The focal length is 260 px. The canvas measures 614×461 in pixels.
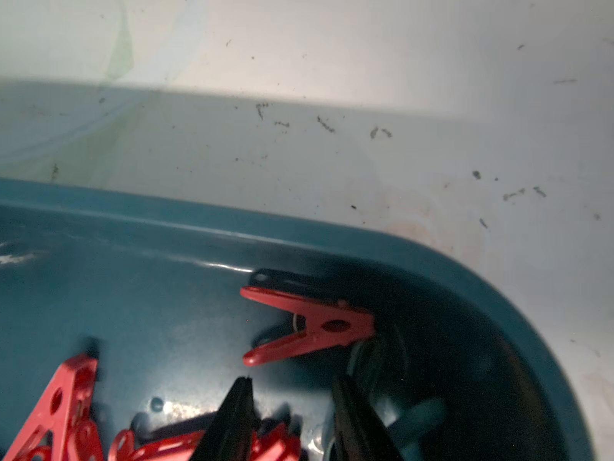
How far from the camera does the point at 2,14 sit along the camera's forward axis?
12.8 cm

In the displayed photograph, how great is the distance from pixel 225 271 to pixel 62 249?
0.083m

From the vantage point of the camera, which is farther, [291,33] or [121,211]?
[291,33]

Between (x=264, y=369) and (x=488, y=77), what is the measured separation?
160 millimetres

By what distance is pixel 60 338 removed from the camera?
0.115 meters

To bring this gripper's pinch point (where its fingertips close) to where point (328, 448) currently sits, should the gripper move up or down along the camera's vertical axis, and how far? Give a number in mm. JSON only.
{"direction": "down", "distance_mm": 36}

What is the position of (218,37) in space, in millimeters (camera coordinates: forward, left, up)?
(127, 44, 89)

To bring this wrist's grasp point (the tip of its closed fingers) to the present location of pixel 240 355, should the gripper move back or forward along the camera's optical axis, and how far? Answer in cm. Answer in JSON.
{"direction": "forward", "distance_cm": 2.2}

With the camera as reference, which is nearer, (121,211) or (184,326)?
(121,211)

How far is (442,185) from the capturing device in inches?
4.87

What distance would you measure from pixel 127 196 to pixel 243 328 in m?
0.077

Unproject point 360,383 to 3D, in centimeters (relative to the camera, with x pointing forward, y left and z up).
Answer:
(11.1, -2.2, -6.1)

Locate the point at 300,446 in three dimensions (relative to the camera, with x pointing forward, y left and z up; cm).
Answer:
(11.2, 0.3, -9.0)

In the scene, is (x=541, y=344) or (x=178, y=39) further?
(x=178, y=39)

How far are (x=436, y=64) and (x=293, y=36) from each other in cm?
6.8

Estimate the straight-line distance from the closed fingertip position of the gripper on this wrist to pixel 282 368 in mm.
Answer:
22

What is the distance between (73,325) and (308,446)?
4.87 inches

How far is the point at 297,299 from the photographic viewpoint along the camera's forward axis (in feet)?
0.356

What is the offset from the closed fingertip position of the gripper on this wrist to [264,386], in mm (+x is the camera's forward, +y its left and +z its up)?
(21, 12, -13)

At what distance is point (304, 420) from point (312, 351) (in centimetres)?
2.9

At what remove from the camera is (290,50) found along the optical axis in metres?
0.127

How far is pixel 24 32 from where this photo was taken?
0.128 m

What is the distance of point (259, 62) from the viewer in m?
0.127

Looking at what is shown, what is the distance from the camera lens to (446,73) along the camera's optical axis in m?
0.127

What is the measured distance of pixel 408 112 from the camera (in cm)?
12.5
